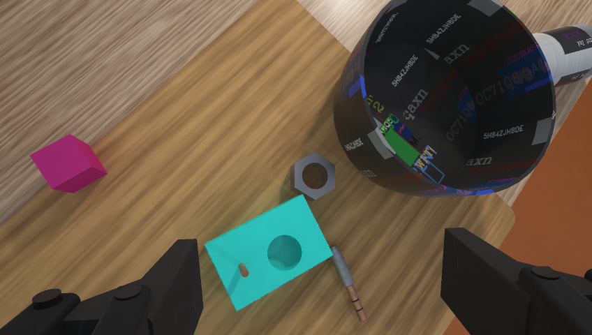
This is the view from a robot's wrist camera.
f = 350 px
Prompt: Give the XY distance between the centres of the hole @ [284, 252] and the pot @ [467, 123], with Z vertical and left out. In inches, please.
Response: 6.4

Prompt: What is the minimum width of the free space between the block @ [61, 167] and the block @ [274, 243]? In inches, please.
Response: 3.4

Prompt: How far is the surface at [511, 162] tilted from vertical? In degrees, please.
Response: 2

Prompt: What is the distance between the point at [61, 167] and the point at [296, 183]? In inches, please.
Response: 6.1

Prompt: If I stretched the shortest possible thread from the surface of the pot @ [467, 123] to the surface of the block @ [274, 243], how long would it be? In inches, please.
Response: 2.1

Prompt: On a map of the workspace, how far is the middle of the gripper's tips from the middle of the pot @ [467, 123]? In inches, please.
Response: 6.6

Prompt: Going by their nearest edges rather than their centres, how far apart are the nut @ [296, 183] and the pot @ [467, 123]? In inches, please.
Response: 0.6

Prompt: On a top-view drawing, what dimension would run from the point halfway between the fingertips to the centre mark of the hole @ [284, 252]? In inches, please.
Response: 0.6

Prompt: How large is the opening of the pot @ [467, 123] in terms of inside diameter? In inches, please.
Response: 5.8

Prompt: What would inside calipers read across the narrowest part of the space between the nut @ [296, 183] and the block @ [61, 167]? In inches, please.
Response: 5.3

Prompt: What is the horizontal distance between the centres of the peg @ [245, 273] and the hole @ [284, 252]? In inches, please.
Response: 1.2

